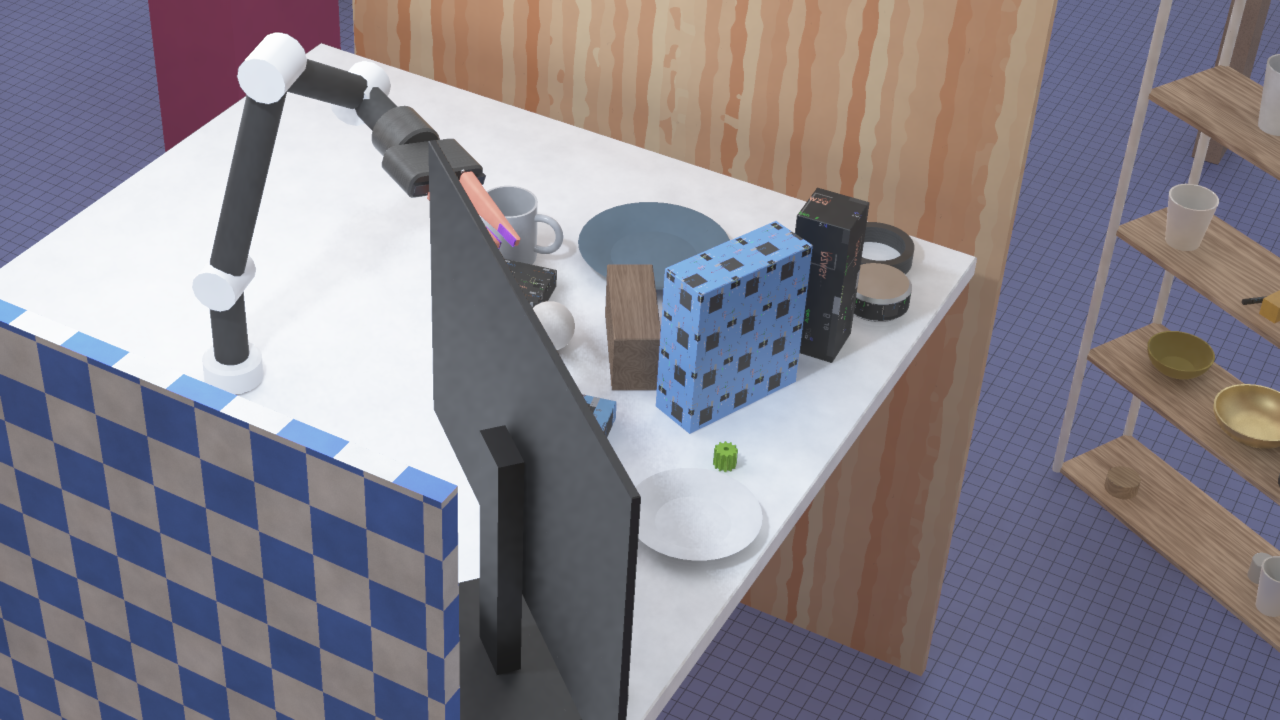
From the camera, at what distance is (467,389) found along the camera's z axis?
1.959 m

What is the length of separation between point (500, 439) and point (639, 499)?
0.323 meters

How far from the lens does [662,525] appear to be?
2149mm

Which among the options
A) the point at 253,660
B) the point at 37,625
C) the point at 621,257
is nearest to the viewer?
the point at 253,660

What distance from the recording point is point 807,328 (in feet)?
7.812

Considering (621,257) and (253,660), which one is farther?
(621,257)

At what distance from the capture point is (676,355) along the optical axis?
2.239 meters

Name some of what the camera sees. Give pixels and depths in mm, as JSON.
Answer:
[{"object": "plate", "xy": [697, 514], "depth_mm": 2165}, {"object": "monitor", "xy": [528, 490], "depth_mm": 1811}]

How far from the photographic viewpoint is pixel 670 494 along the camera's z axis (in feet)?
7.166

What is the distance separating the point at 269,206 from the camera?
2.601m

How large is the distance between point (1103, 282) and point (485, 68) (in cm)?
112.3

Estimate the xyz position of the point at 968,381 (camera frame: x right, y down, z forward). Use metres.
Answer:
(0.467, 0.031, 2.830)

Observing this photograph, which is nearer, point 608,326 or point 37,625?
point 37,625

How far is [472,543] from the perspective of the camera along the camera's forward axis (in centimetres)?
211.8

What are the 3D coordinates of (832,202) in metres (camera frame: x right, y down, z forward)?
(0.224, -0.183, 2.320)

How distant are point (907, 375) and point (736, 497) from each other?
30.10 inches

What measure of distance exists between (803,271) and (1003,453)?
1.490 metres

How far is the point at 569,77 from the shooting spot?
9.461ft
